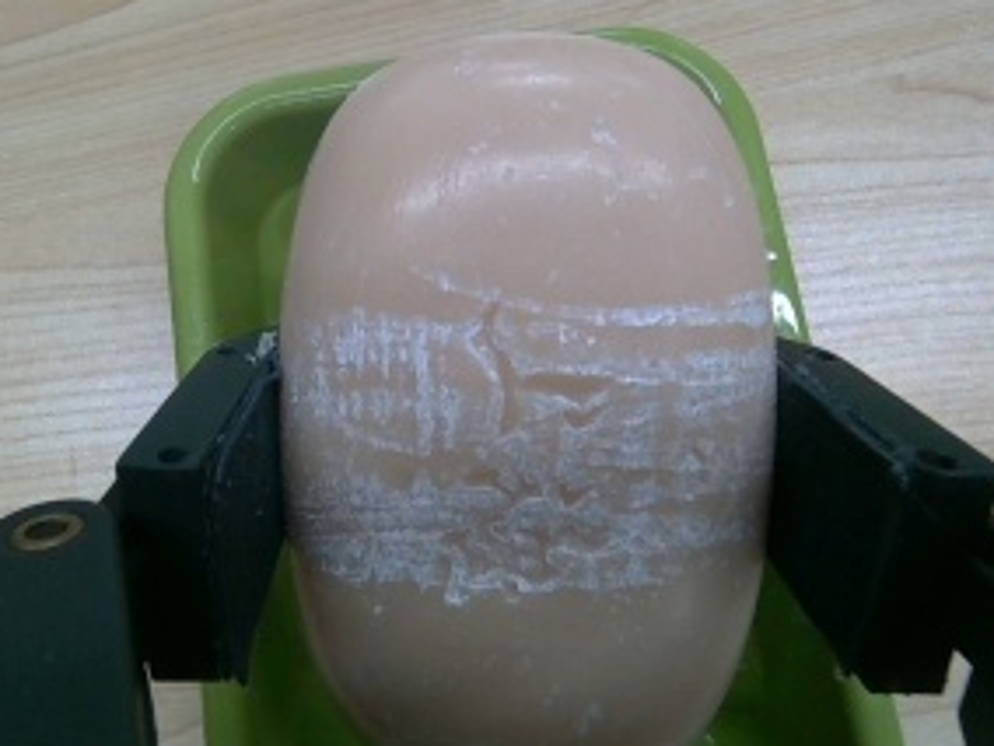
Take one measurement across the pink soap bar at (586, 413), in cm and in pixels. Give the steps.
Actual span ≈ 5.2 cm
Edges: (281, 413), (771, 413)
Apparent span = 771 - 281 = 490 px
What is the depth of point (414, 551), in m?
0.08
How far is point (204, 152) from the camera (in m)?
0.12
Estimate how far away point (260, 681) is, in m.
0.10
